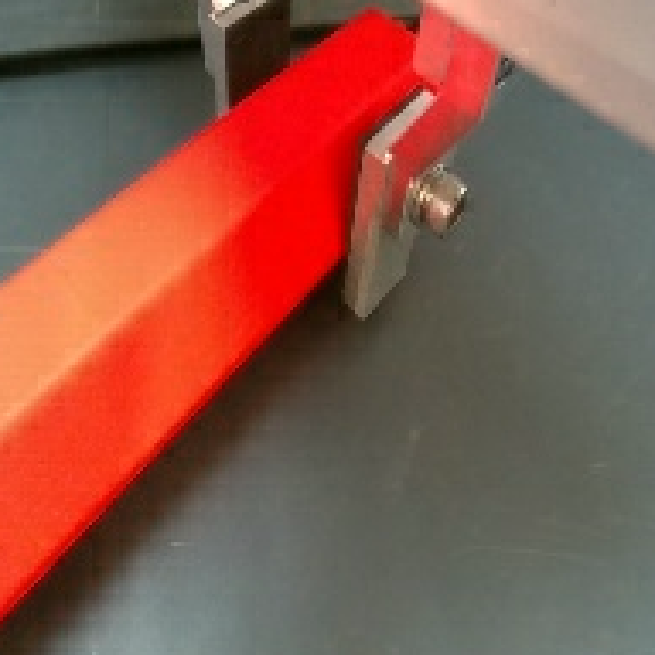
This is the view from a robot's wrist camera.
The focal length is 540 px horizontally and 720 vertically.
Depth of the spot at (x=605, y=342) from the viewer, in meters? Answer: Roughly 0.153 m.
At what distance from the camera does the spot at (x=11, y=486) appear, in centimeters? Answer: Roughly 8.1 cm.
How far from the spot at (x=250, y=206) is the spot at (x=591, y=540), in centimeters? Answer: Roughly 9.4 cm.
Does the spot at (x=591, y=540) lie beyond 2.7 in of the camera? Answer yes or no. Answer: Yes.
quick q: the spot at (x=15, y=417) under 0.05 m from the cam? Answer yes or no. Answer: No.
